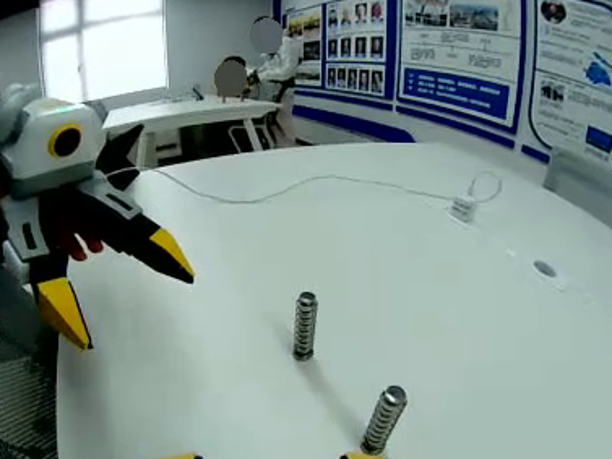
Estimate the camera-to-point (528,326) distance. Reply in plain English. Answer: Point (528,326) sits about 30 centimetres away.
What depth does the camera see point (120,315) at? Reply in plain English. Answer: It's 29 centimetres away.
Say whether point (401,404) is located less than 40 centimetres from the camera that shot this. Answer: yes
